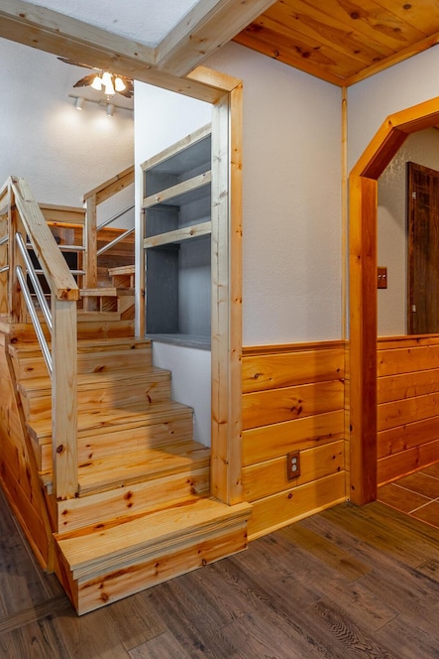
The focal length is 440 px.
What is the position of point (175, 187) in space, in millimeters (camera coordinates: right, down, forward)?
(-249, -817, 2464)

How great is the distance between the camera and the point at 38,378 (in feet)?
7.93

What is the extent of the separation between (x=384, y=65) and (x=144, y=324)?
206 centimetres

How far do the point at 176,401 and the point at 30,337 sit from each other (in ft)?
3.15

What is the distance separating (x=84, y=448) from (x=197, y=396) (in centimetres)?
64

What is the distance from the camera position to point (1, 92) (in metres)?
5.82

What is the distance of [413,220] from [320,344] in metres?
1.32

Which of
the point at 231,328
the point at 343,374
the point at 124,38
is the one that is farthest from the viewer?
the point at 343,374

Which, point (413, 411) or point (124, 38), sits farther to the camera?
point (413, 411)

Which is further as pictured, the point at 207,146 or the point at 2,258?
the point at 2,258

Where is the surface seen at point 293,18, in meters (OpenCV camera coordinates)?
(0.33, -1.40, 1.88)

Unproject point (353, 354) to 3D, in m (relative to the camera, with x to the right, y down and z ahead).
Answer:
(0.75, 0.13, 2.52)

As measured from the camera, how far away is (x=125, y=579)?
1.81 meters

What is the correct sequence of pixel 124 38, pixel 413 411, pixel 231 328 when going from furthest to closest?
pixel 413 411
pixel 231 328
pixel 124 38

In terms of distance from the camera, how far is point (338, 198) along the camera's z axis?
8.25 feet

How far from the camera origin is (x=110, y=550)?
1760mm

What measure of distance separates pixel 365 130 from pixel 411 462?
84.8 inches

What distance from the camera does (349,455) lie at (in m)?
2.62

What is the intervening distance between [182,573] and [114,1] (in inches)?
88.2

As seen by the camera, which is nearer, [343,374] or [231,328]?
[231,328]

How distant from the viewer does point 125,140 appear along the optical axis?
6810 millimetres

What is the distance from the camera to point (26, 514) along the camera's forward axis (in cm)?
231

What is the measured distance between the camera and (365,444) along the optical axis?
2.57 metres
